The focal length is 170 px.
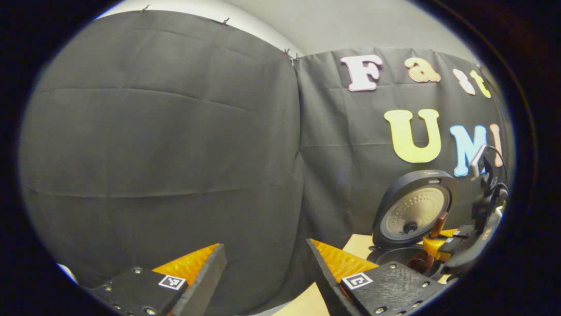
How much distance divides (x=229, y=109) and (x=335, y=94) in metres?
0.683

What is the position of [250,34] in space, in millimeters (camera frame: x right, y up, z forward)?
(-177, 951, 808)

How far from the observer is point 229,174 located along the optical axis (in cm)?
63.5

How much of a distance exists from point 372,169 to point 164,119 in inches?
38.46

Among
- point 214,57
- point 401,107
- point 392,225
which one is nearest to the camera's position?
point 392,225

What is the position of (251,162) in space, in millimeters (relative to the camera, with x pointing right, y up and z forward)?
(-130, -24, 733)

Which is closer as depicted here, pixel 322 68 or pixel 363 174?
pixel 363 174

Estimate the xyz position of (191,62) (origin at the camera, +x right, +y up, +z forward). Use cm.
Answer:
(-35.4, 45.0, 50.4)

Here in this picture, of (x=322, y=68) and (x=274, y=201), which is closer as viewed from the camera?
(x=274, y=201)

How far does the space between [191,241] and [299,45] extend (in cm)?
322.2

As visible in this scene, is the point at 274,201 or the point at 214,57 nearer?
the point at 214,57

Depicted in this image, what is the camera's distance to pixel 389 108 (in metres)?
0.764

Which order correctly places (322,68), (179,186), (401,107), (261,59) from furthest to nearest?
(322,68) → (261,59) → (401,107) → (179,186)

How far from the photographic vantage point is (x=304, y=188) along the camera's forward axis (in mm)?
1001

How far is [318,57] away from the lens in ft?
3.388

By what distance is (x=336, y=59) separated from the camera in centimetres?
95.9

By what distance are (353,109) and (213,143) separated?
0.800m

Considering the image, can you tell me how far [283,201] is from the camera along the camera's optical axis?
2.868ft

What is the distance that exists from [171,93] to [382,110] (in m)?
1.027

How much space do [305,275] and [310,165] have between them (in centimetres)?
92.2

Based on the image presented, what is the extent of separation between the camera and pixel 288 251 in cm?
87.3

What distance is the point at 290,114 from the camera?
0.993 metres

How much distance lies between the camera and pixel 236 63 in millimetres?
703
